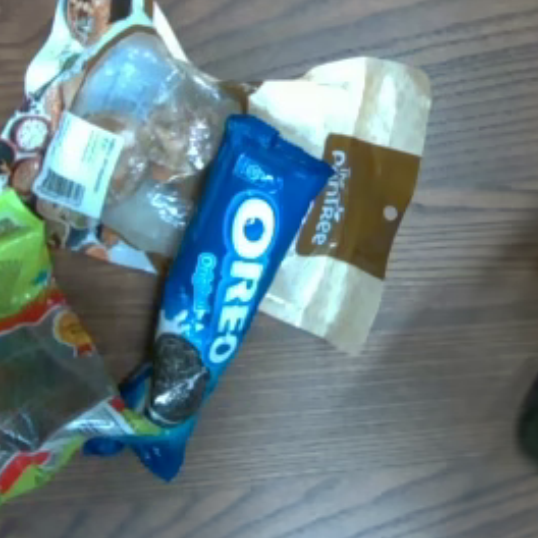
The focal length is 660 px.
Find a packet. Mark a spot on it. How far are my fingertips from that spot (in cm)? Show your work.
Where the fingertips would meet: at (312, 423), depth ≈ 9.5 cm
Packet: at (267, 178), depth ≈ 31.7 cm
Ahead = object depth - fingertip depth = 31.7 - 9.5 = 22.2 cm
Right of the fingertips ≈ -2.3 cm
Down from the fingertips ≈ -3.9 cm
Straight-line distance = √(ahead² + right² + down²) = √(22.2² + (-2.3)² + (-3.9)²) = 22.7 cm
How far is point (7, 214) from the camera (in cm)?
31.2
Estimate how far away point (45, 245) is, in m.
0.37
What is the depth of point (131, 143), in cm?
33.1
